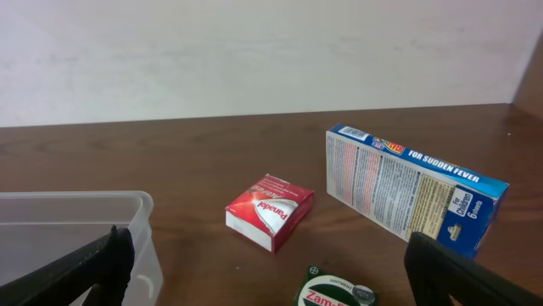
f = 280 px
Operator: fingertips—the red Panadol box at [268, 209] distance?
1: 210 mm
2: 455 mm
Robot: 1
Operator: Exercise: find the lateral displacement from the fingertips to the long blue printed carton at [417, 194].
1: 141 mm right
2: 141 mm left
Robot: 1
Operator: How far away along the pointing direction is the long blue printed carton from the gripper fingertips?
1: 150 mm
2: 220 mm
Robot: 1
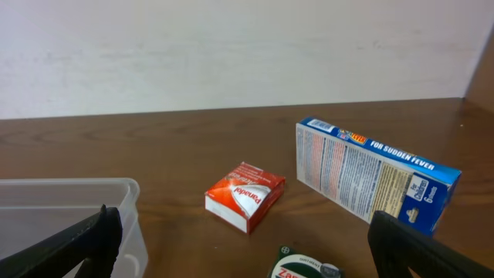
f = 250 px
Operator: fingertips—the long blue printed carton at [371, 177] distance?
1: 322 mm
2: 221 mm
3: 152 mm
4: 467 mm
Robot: 2
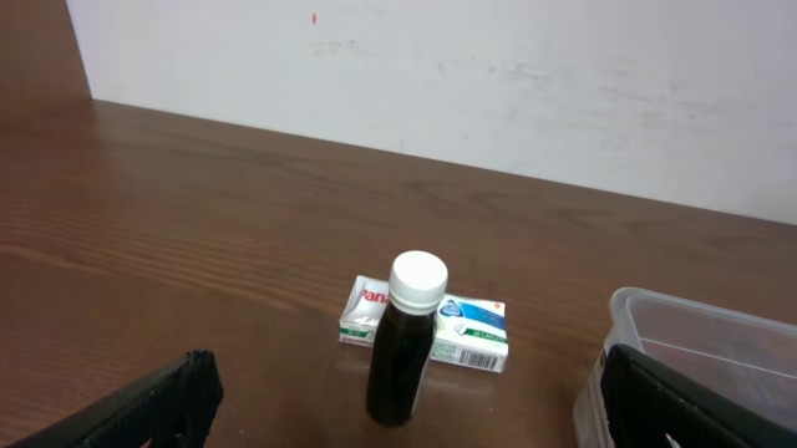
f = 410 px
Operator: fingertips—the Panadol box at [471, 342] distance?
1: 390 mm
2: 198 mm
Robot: 2
